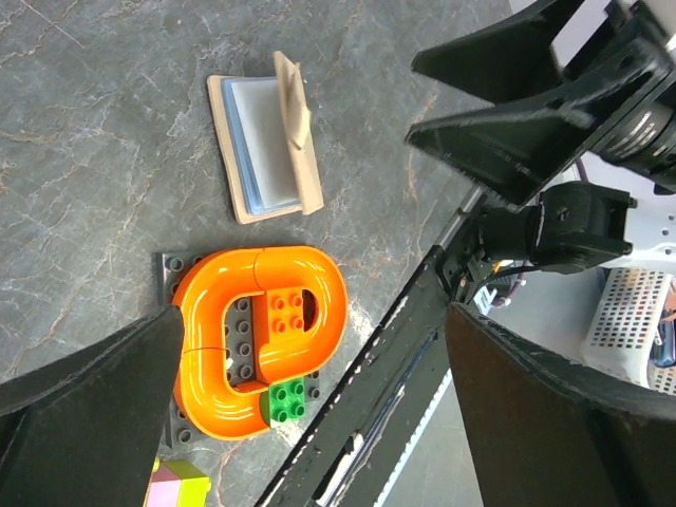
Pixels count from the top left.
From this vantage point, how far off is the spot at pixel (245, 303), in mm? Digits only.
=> 318
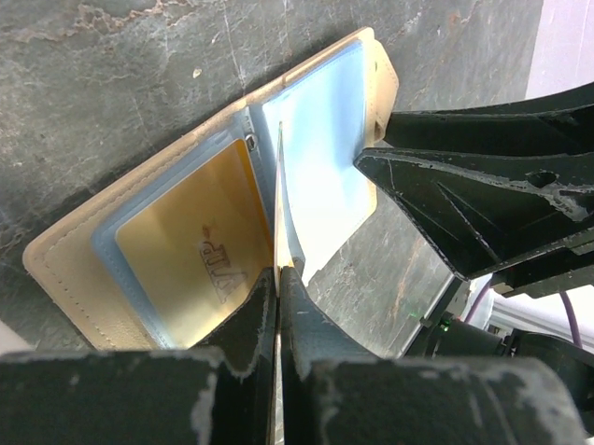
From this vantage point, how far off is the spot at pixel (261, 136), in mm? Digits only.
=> 144
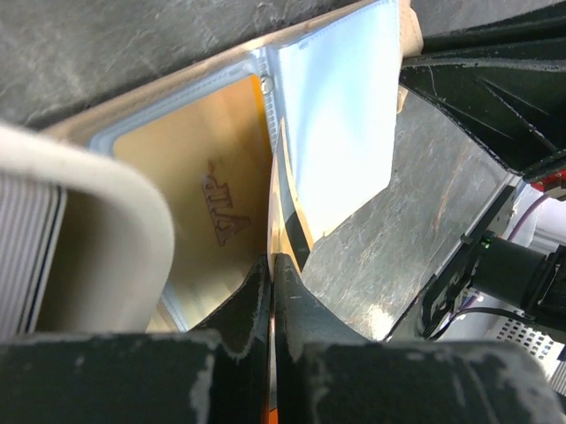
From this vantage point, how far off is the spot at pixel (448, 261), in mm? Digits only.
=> 385
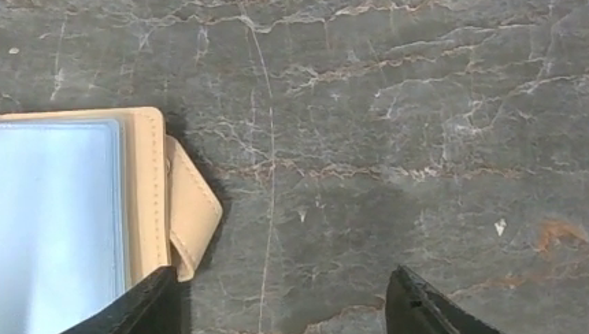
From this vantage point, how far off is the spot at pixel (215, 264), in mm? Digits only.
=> 215
